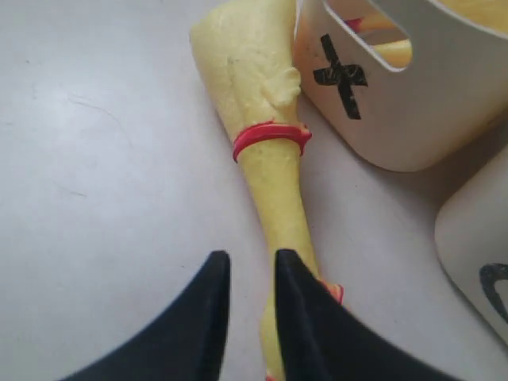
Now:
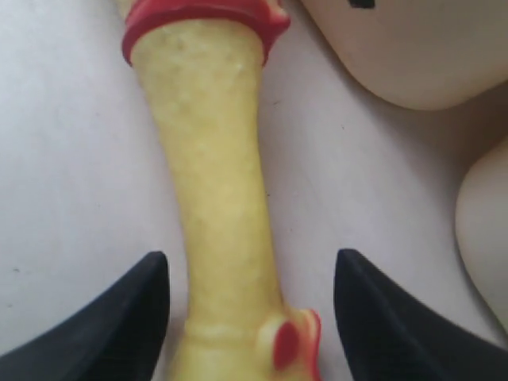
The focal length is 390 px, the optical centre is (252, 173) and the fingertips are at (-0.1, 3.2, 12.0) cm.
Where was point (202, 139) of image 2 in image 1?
[272, 192]
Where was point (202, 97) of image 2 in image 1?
[271, 173]
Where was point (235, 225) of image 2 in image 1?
[291, 231]
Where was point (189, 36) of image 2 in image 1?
[264, 147]
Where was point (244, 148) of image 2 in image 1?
[292, 196]
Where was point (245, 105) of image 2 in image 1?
[292, 175]
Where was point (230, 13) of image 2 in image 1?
[282, 135]
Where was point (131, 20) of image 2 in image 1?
[237, 142]
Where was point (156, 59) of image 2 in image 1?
[249, 158]
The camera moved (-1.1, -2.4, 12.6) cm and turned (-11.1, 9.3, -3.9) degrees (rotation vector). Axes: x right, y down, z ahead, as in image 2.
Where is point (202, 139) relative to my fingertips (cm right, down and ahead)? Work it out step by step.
Same point in image 1: (272, 192)
Lens distortion: small, but there's too little parallax to triangulate reliably
Depth ~ 10.4 cm
Right of the camera = (x - centre x) * depth / focal length = (202 - 252) * 10.4 / 390 = -1.3 cm
Down from the camera = (y - centre y) * depth / focal length = (139 - 173) * 10.4 / 390 = -0.9 cm
From the fingertips = (right, down, depth) - fingertips = (-1.3, -0.9, 10.4) - (-0.1, 3.2, 12.0) = (-1.2, -4.1, -1.6) cm
Between the fingers? no
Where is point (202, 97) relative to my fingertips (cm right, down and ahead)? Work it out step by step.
Same point in image 1: (271, 173)
Lens distortion: small
Without the rotation = (271, 173) rotated by (11.1, -9.3, 3.9) degrees = (210, 95)
Parallax in x = 210 - 202 = 8 px, too small to triangulate
Depth ~ 10.4 cm
Right of the camera = (x - centre x) * depth / focal length = (202 - 252) * 10.4 / 390 = -1.3 cm
Down from the camera = (y - centre y) * depth / focal length = (97 - 173) * 10.4 / 390 = -2.0 cm
From the fingertips = (right, down, depth) - fingertips = (-1.3, -2.0, 10.4) - (-0.1, 3.2, 12.0) = (-1.2, -5.2, -1.6) cm
Between the fingers? no
